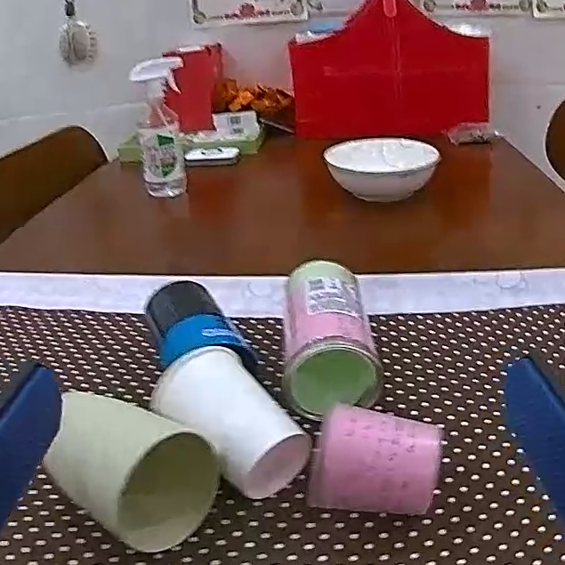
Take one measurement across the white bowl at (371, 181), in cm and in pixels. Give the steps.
Real size ~ 15.0 cm
Edge pixels: (329, 170), (434, 170)
Size in pixels = 434 - 329 = 105 px
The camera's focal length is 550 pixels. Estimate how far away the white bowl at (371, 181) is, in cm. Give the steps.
Depth = focal length * real size / size in pixels = 550 * 15.0 / 105 = 78.6 cm
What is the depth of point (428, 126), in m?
1.114
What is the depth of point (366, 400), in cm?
37.7
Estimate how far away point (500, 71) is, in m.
1.241
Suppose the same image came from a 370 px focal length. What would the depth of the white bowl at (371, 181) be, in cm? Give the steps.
Depth = focal length * real size / size in pixels = 370 * 15.0 / 105 = 52.9 cm
